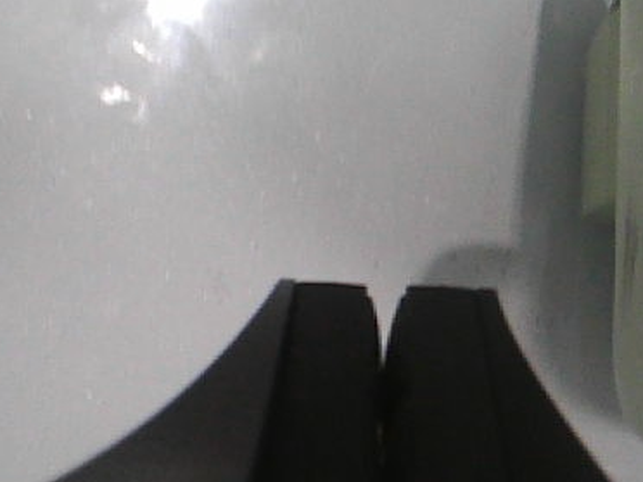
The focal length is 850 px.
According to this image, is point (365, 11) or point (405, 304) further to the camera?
point (365, 11)

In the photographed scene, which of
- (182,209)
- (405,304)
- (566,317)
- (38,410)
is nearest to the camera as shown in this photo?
(405,304)

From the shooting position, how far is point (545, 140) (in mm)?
367

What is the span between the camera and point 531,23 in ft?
1.242

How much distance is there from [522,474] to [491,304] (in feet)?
0.112

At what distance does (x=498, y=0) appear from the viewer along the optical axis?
377 mm

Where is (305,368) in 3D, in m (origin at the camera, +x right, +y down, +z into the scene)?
(-0.002, 0.014, 0.098)

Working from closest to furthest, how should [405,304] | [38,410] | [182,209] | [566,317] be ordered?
[405,304] → [38,410] → [182,209] → [566,317]

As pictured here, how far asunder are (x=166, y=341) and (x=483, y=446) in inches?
9.66

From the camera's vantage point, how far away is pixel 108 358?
0.313 meters

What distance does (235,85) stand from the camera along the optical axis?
0.344 meters

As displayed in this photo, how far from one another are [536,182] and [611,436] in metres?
0.107

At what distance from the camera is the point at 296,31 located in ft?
1.160

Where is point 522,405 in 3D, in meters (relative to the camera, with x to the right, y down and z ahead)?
(0.021, 0.017, 0.090)

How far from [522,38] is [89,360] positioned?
8.95 inches

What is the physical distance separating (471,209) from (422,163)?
0.028 metres

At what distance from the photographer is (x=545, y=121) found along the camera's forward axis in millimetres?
369

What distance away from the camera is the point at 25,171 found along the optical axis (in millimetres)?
321

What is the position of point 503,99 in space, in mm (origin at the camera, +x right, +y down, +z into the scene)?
(81, -62, 367)

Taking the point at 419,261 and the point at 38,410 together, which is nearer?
the point at 38,410

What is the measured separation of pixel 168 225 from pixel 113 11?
91mm

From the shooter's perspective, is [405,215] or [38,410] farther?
[405,215]

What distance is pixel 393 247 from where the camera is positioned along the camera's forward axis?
34.2cm
